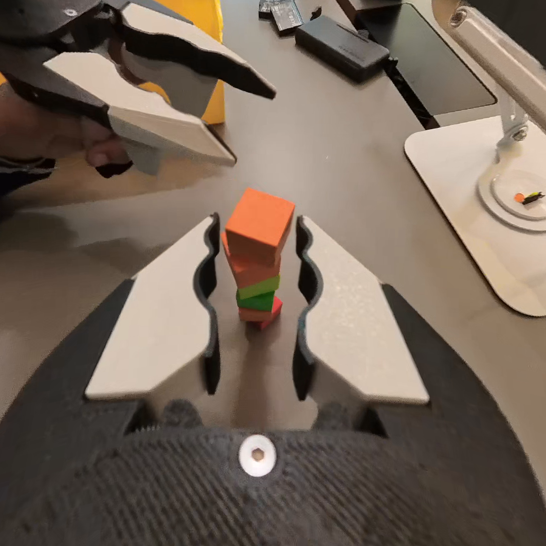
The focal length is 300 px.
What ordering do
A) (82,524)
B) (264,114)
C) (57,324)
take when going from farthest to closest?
(264,114)
(57,324)
(82,524)

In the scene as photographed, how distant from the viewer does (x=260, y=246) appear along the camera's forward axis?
0.135 meters

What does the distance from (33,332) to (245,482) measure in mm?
294

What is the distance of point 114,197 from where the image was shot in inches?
12.41

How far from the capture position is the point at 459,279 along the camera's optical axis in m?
0.292

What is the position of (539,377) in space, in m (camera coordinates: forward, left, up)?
(0.261, -0.210, -0.080)

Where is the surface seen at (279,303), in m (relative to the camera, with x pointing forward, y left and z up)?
(0.252, -0.005, -0.022)

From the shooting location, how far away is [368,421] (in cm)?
6.9

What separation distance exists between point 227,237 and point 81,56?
0.398 feet

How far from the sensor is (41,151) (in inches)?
8.49

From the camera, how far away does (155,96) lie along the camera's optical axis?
14.3cm

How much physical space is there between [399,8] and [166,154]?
0.461 metres

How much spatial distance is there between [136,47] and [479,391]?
225mm

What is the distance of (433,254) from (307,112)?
22.7cm

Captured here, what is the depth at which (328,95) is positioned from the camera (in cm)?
38.5

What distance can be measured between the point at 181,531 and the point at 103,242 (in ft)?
0.993

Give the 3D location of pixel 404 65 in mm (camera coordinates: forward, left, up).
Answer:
(412, -184, 295)

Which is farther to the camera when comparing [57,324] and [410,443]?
[57,324]

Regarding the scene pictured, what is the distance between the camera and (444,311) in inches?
11.02

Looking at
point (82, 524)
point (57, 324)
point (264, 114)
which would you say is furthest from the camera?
point (264, 114)

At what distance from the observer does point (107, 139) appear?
7.89 inches

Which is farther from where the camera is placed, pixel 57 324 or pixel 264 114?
pixel 264 114

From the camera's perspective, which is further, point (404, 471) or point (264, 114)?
point (264, 114)
